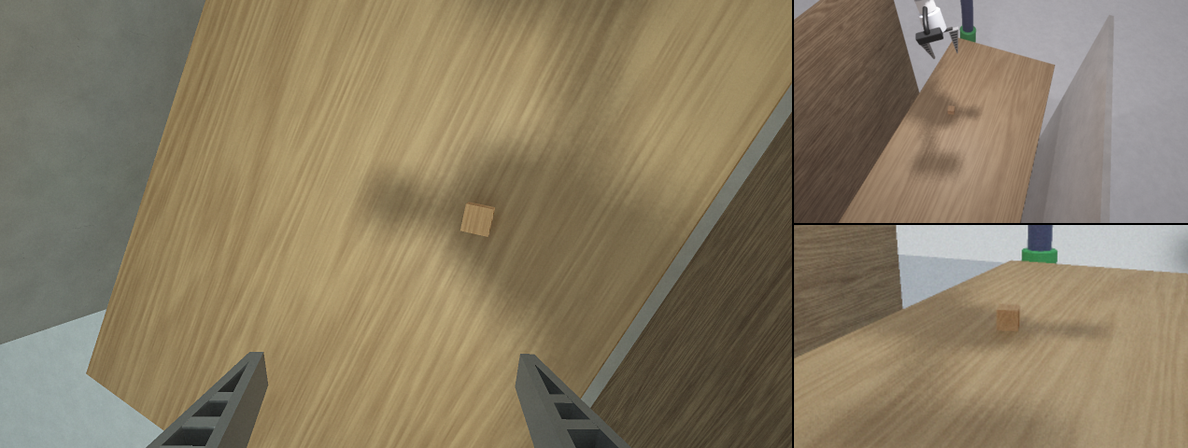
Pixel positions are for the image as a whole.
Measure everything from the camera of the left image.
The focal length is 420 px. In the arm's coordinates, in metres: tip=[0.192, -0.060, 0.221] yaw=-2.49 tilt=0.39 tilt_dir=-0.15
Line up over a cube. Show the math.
Cube: pixel (477, 218)
Spot straight below the gripper: (475, 233)
Offset right in the image ~ 0.001 m
Offset up in the image ~ 0.014 m
Image right, in the arm's axes = (cos(yaw), sin(yaw)) = (cos(-2.49), sin(-2.49)) = (-0.795, -0.606)
Image up, in the arm's axes = (-sin(yaw), cos(yaw)) = (0.606, -0.795)
Move = offset right * image right + offset up * image up = 0.001 * (-0.795, -0.606) + 0.014 * (0.606, -0.795) = (0.008, -0.012) m
Target = tip + move = (0.192, -0.060) + (0.008, -0.012) = (0.200, -0.072) m
Distance to move = sqrt(0.008**2 + (-0.012)**2) = 0.014 m
Lined up before moving (within 0.02 m)? 0.014 < 0.02, so yes
